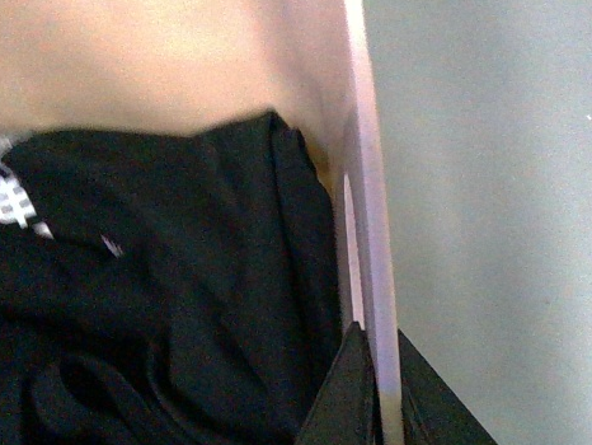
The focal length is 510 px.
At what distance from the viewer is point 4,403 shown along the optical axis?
23.8cm

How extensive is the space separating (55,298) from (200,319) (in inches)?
3.40

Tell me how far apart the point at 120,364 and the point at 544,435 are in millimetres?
264

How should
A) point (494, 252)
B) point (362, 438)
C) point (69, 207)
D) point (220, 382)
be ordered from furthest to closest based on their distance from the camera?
point (494, 252), point (69, 207), point (220, 382), point (362, 438)

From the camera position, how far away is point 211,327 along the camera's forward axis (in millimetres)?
227

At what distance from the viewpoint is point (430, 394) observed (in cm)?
7.5

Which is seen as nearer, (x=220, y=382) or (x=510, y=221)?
(x=220, y=382)

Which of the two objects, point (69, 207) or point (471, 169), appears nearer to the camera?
point (69, 207)

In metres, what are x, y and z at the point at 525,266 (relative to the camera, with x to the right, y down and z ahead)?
(0.160, 0.031, 0.344)

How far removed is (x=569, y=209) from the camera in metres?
0.352

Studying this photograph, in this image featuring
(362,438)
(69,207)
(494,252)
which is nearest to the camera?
(362,438)

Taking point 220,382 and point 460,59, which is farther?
point 460,59

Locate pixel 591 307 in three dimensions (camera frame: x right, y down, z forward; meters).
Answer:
(0.201, 0.058, 0.334)

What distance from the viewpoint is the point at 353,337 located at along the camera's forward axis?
8.7 cm

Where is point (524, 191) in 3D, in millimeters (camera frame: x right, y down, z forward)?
(165, -23, 357)

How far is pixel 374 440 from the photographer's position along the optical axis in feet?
0.264

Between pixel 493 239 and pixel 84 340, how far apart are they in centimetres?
26.7

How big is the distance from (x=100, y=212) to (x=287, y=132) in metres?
0.107

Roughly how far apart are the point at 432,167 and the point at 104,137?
0.222 m

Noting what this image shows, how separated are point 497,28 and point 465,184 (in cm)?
13.4

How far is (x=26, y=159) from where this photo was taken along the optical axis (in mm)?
277

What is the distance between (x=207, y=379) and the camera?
22.3cm

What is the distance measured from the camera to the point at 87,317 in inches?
10.15
